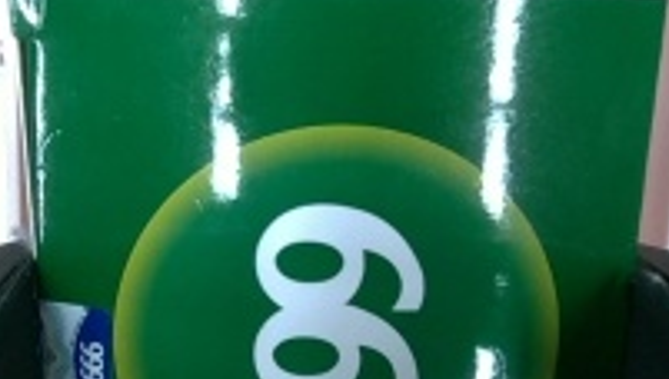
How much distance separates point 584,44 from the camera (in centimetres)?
8.5

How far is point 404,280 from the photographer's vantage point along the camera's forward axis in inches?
3.36

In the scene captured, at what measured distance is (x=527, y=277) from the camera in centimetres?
8.7

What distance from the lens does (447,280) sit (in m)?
0.086

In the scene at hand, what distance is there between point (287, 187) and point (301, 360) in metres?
0.021

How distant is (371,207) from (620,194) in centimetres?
3.0

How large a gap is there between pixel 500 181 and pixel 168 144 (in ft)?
0.125

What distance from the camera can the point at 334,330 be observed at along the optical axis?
0.085m

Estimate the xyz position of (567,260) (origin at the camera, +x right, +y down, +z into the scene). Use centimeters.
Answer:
(2.7, 0.9, 8.8)

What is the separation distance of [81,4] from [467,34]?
1.69 inches

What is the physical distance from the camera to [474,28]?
0.082 m

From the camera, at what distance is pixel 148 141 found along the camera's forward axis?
0.082 metres

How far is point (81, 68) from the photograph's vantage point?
0.080 meters

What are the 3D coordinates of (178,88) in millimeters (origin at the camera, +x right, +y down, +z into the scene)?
(-18, -11, 81)

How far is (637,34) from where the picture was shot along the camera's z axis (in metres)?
0.086

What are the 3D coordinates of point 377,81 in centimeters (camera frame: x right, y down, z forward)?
(0.5, -1.2, 8.2)
